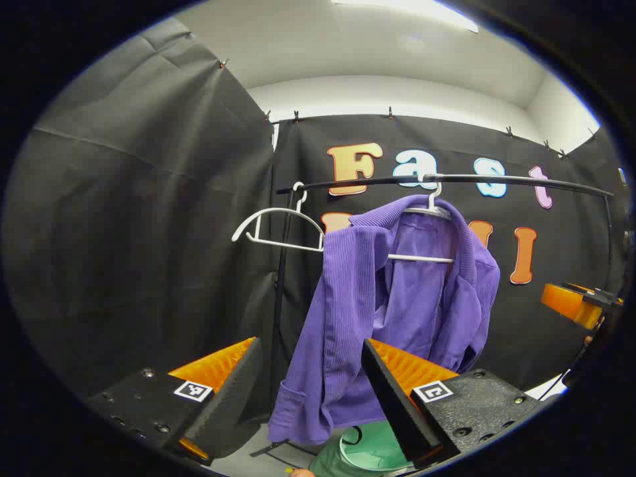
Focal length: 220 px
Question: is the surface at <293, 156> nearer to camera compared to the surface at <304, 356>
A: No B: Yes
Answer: A

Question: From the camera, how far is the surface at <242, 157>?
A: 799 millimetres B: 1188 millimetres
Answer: A

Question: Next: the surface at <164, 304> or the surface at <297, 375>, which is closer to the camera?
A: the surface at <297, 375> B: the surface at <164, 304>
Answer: A

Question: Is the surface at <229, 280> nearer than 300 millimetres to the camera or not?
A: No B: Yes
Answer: A

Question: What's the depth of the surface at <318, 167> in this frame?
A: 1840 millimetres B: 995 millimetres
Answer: B

